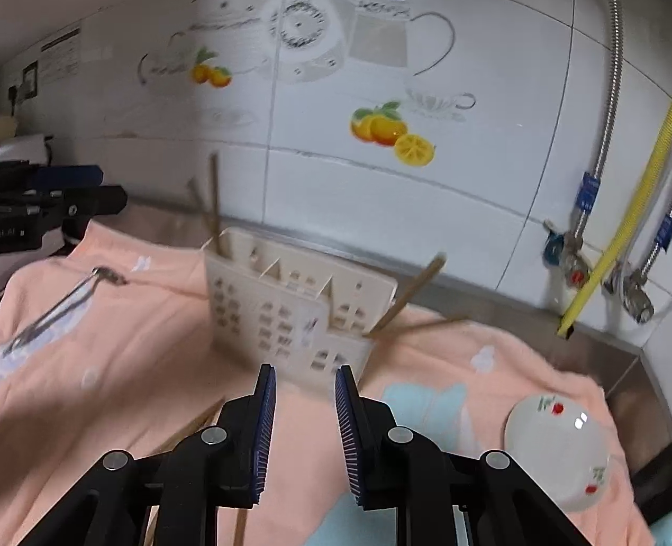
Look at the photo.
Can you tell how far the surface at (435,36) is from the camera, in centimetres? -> From the viewpoint of this photo, the surface at (435,36) is 27.0 centimeters away.
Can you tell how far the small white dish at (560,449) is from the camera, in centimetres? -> From the viewpoint of this photo, the small white dish at (560,449) is 30.8 centimeters away.
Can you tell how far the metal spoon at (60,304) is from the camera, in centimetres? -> From the viewpoint of this photo, the metal spoon at (60,304) is 35.9 centimeters away.
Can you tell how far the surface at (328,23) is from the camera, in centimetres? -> From the viewpoint of this photo, the surface at (328,23) is 28.8 centimeters away.
